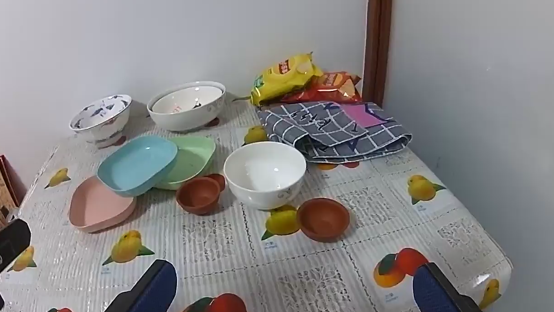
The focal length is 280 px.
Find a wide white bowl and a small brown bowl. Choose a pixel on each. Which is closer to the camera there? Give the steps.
Wide white bowl: pixel (111, 120), depth ≈ 52.8 cm
Small brown bowl: pixel (323, 219), depth ≈ 40.1 cm
Compare the depths: 40.1 < 52.8
Answer: small brown bowl
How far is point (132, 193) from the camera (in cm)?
38.6
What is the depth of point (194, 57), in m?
0.660
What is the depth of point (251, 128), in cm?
59.8
